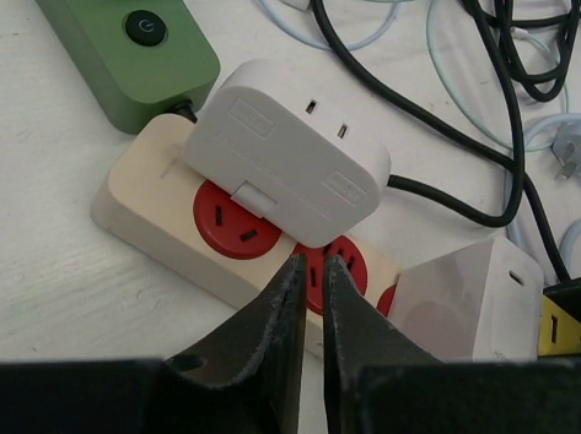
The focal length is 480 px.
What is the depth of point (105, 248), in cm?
18.4
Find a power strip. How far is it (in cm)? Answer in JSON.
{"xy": [136, 79], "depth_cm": 18.4}
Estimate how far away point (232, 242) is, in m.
0.175
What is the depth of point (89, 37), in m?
0.180
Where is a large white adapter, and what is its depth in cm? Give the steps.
Position in the image: (306, 167)
Edge pixels: (210, 97), (370, 213)
Apparent size = √((370 − 210)² + (213 − 97)²) = 198 px
Real size ≈ 6.3 cm
Depth = focal length × real size / apparent size = 480 × 6.3 / 198 = 15.3 cm
